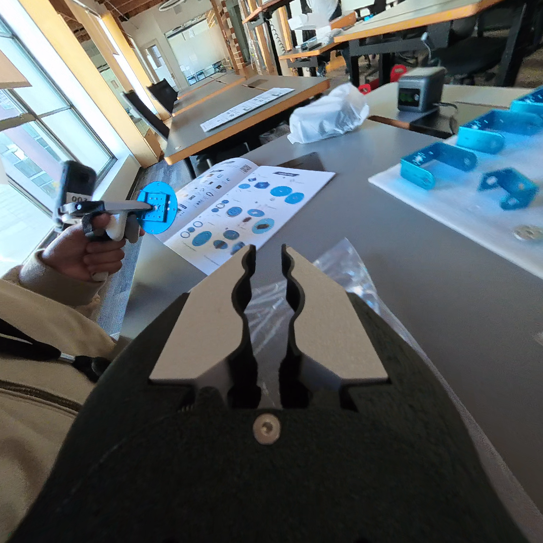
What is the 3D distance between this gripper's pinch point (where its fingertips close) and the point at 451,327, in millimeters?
166

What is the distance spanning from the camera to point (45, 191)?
2.397m

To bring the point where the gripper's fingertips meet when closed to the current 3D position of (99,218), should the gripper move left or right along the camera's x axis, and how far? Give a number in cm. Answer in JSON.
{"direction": "left", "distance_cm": 25.8}

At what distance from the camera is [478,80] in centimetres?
175.2

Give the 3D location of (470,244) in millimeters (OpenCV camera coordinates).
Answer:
(202, -28, 232)

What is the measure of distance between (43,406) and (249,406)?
19.1 centimetres

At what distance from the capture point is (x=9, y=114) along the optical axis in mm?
2351

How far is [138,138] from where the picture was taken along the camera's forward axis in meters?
3.938

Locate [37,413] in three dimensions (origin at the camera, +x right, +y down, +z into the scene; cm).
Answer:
(-20.9, 12.7, 20.4)

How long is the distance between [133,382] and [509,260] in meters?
0.296

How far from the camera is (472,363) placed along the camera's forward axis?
0.169 metres

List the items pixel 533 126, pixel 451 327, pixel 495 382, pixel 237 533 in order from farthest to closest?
pixel 533 126, pixel 451 327, pixel 495 382, pixel 237 533

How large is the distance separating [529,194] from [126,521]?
0.352 m

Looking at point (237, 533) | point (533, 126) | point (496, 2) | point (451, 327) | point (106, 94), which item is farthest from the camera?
point (106, 94)

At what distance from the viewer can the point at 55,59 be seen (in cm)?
312.4

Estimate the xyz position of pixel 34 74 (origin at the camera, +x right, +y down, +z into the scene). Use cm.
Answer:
(-312.4, -260.1, 300.9)

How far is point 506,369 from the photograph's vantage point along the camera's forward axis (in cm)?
16.1

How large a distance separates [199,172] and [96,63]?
4.960m

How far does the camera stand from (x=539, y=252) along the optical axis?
20.1 centimetres

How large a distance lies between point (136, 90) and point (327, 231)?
674.6cm

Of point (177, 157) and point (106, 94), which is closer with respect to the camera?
point (177, 157)

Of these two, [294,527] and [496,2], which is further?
[496,2]

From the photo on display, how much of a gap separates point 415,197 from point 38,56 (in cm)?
514.7

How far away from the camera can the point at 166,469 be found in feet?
0.143

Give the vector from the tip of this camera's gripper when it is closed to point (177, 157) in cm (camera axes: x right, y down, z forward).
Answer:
(-38.6, -45.6, 78.8)

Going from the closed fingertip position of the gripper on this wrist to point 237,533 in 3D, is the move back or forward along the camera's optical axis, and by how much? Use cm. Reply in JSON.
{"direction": "back", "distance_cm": 11.5}

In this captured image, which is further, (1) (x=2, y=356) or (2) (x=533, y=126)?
(2) (x=533, y=126)
